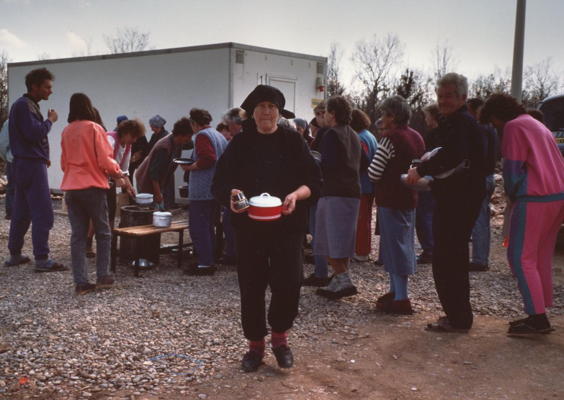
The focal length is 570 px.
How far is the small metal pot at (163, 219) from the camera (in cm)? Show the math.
Edges: (152, 219), (171, 219)
True span ~ 21.7 cm
Apparent span = 171 - 152 = 19 px
Depth = focal length * true span / apparent span = 570 * 21.7 / 19 = 651.0 cm
